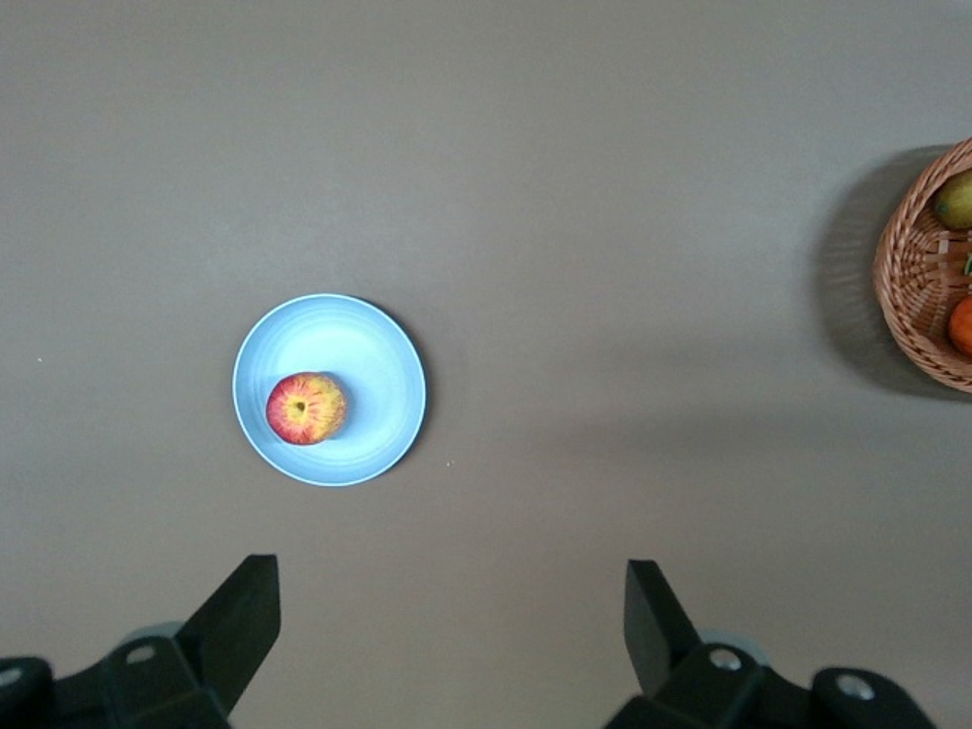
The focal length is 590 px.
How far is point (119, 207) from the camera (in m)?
0.604
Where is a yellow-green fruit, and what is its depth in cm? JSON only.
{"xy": [946, 213], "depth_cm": 53.9}
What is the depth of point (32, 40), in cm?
58.6
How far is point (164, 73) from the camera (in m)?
0.586
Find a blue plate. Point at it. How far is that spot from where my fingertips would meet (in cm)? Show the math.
Where the fingertips would meet: at (453, 593), depth: about 16.4 cm
Blue plate: at (339, 334), depth: about 61.0 cm
Ahead = object depth - fingertip depth = 61.0 - 16.4 = 44.6 cm
Right of the fingertips: about -14.6 cm
Down from the fingertips: about -10.0 cm
Total distance = sqrt(ahead^2 + right^2 + down^2) = sqrt(44.6^2 + (-14.6)^2 + (-10.0)^2) = 48.0 cm
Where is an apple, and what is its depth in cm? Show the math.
Position in the image: (306, 403)
Edges: (266, 408), (345, 408)
Size in pixels = 345 - 266 = 79 px
Physical size: about 7.5 cm
Depth = focal length * physical size / size in pixels = 590 * 7.5 / 79 = 56.0 cm
